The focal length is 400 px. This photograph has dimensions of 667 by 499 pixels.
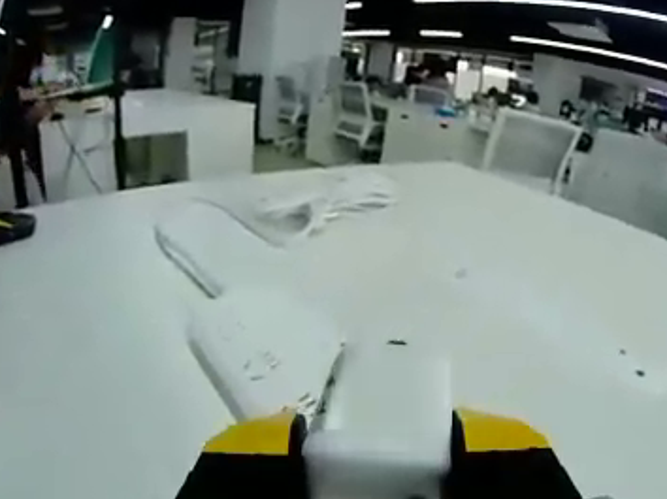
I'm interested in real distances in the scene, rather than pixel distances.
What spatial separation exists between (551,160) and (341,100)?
2.36 metres

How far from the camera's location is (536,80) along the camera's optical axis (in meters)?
4.02

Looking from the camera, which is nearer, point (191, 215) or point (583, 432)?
point (583, 432)

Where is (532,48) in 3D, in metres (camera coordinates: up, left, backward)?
(2.468, -2.353, -3.948)

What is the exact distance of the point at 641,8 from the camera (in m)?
2.67

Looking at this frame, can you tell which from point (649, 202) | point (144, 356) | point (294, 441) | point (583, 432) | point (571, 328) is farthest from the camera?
point (649, 202)

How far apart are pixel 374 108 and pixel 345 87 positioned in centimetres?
41.8

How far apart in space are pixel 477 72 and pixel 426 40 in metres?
0.83

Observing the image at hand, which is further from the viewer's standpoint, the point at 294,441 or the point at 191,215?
the point at 191,215

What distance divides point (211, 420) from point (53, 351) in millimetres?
155

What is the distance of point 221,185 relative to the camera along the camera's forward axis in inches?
26.71

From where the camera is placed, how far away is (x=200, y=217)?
1.754ft

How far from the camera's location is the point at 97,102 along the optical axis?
1658 mm

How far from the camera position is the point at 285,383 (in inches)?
8.97

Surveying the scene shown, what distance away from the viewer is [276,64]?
4.20 m

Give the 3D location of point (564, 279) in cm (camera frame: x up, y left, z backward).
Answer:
(-4.0, -29.3, -44.7)

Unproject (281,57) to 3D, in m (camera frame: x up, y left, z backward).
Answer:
(2.201, 0.640, -4.197)

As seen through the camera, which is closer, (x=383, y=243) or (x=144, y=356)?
(x=144, y=356)

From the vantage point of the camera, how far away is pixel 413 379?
11.5 cm

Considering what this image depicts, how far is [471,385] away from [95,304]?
33.6 cm

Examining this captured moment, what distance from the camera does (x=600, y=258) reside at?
52.2 centimetres

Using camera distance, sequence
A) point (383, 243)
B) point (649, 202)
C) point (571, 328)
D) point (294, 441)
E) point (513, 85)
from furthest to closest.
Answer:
point (513, 85), point (649, 202), point (383, 243), point (571, 328), point (294, 441)

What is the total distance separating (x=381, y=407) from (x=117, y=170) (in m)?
1.83
